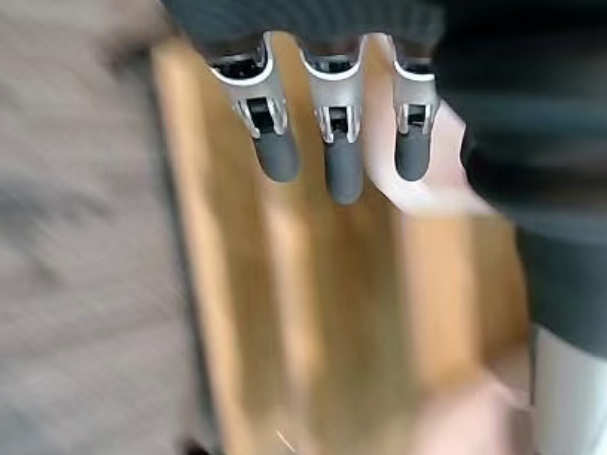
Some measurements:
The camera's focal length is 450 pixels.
Out of point x=539, y=396 and point x=473, y=434, closest to the camera is point x=539, y=396.
The estimated depth of point x=116, y=57 from the camera is 60.7 centimetres.
The camera's distance to point x=194, y=186 comes out to 57.6 centimetres.
Between point x=539, y=396 and point x=116, y=57, the distance is 62.4 centimetres.
The Euclidean distance from point x=194, y=186 to point x=473, y=434 measures 42.2 centimetres.
From point x=155, y=379 to point x=76, y=188 it is 26.5 centimetres.
Along the camera's viewing axis, point x=76, y=188 is 58.0 centimetres out.
